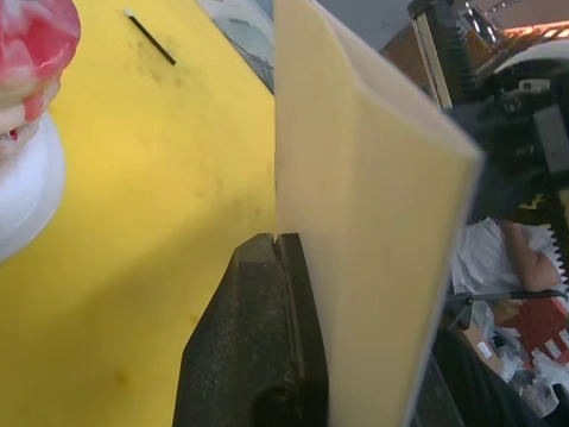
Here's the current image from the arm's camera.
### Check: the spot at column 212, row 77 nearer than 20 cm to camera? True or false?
false

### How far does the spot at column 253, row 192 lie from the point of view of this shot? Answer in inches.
11.7 in

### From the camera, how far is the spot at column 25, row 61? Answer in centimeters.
11.4 cm

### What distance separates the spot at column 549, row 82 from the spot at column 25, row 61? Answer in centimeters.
14.3 cm

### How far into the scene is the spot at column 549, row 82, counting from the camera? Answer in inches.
5.4 in

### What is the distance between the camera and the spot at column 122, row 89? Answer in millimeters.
254 mm

